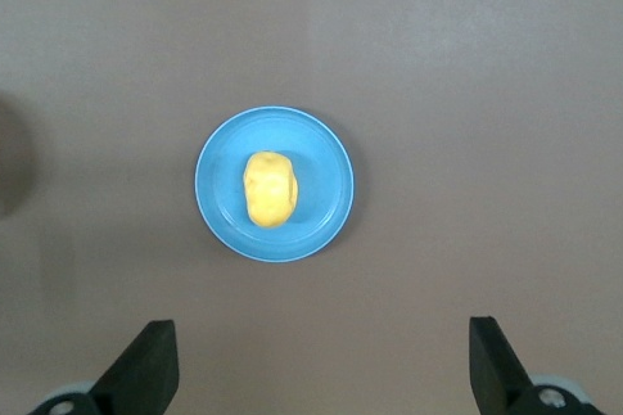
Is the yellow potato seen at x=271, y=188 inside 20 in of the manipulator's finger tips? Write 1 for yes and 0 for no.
1
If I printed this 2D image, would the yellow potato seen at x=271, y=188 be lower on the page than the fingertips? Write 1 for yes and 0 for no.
0
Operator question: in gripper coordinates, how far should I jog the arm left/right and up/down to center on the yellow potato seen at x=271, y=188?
left by 3.3 in, down by 1.5 in
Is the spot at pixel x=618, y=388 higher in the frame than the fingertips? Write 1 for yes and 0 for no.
0
